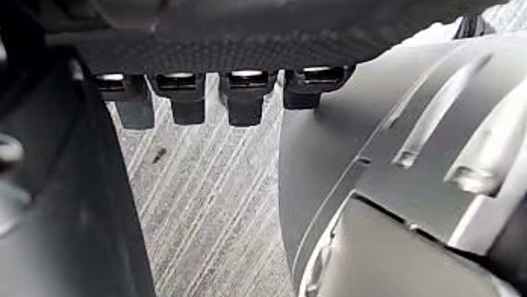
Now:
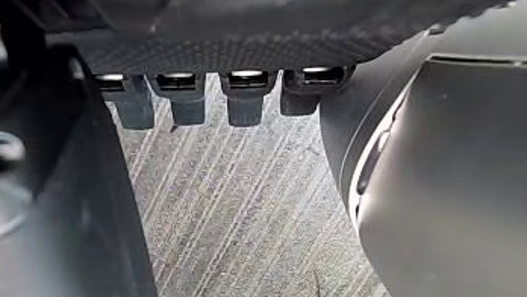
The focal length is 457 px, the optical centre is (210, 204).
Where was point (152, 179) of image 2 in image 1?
hidden
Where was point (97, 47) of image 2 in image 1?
on the gripper
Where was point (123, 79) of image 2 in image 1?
on the gripper
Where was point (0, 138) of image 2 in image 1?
on the gripper
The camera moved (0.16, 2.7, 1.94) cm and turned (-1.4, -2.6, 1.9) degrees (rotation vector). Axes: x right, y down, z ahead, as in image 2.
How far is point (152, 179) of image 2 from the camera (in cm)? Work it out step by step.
Same point in image 1: hidden, so can't triangulate
Estimated depth ~ 64.3 cm
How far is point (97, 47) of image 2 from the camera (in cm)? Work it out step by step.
Same point in image 1: it moves with the camera, so can't triangulate
Estimated depth ~ 7.3 cm
